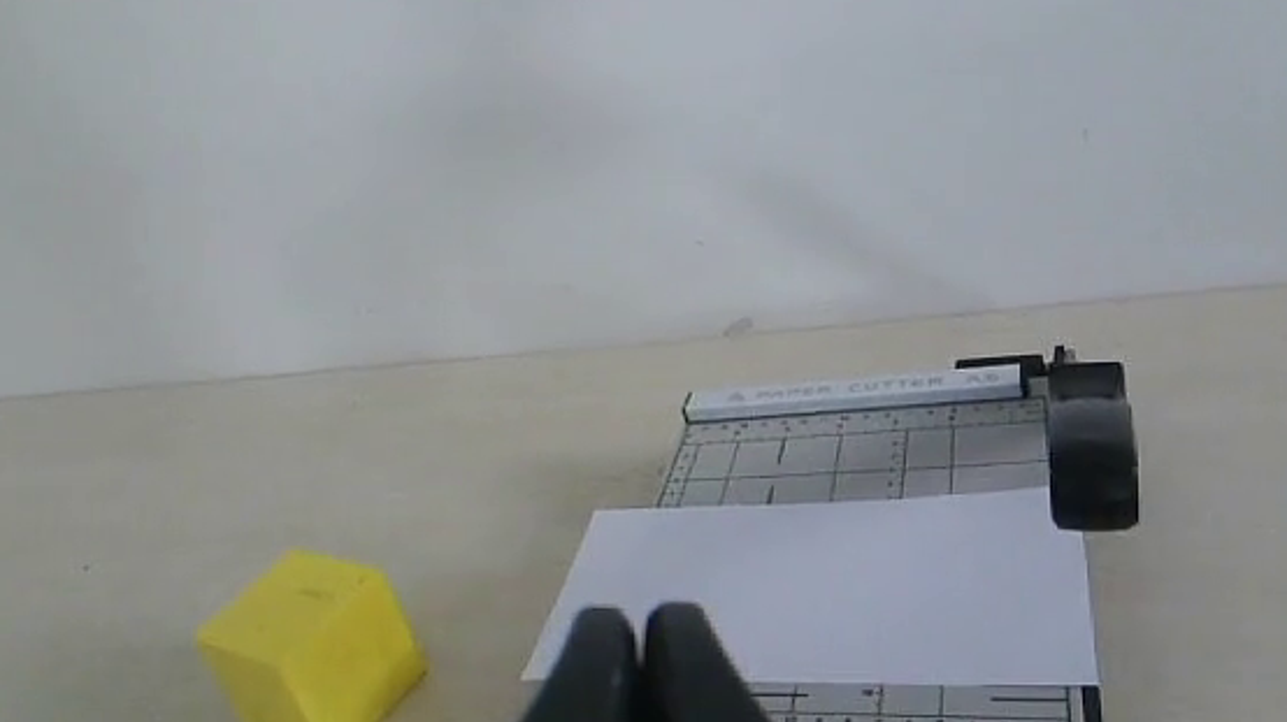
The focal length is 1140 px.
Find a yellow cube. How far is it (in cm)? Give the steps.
Position in the image: (314, 655)
Edges: (242, 719), (392, 590)
Size in pixels = √((392 − 242)² + (719 − 590)²) = 198 px
Actual size ≈ 8.7 cm
Depth = focal length × actual size / size in pixels = 1140 × 8.7 / 198 = 50.1 cm
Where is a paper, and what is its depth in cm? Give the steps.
Position in the image: (944, 590)
Edges: (565, 586), (1086, 586)
Size in pixels = 1086 − 565 = 521 px
Actual size ≈ 20.8 cm
Depth = focal length × actual size / size in pixels = 1140 × 20.8 / 521 = 45.5 cm
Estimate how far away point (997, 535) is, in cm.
44.9
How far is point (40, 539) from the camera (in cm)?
74.4
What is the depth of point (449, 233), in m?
0.75
